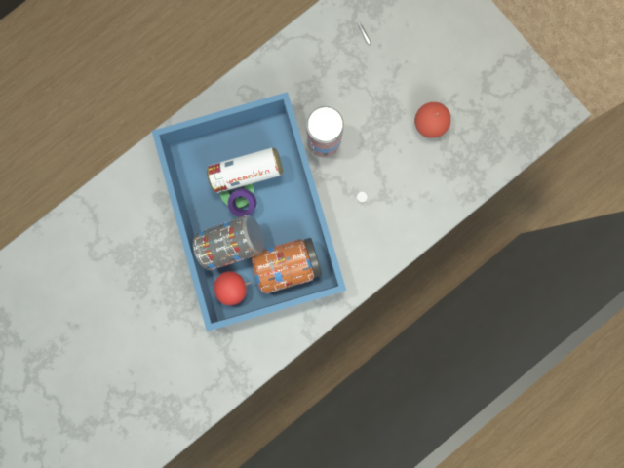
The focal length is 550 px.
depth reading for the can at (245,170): 998 mm.
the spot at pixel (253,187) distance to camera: 1054 mm.
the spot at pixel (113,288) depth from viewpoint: 1061 mm.
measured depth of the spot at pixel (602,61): 961 mm.
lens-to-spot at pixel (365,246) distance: 1066 mm.
